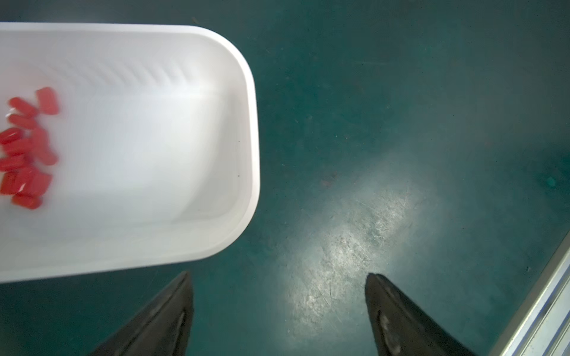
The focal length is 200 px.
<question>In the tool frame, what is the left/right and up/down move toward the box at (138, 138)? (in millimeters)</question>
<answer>141 left, 29 up</answer>
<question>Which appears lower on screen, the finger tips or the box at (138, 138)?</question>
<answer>the finger tips</answer>
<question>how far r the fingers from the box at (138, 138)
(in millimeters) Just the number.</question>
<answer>192</answer>
